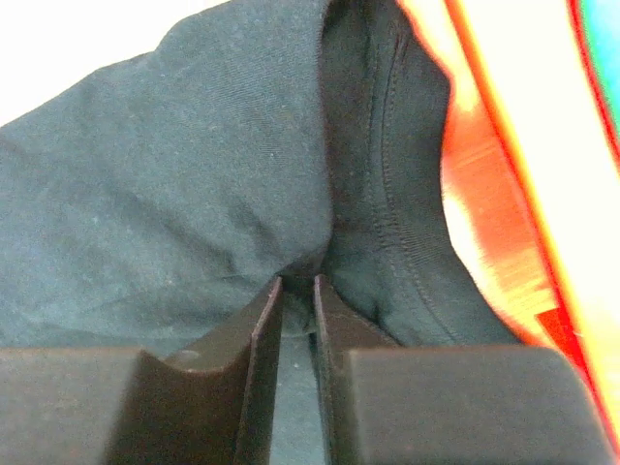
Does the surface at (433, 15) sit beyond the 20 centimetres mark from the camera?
No
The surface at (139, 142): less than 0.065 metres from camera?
No
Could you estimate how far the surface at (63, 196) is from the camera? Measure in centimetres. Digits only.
15.2
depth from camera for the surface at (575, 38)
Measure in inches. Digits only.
4.8
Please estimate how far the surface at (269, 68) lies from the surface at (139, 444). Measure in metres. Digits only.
0.114
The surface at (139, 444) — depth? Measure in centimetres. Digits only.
3.7
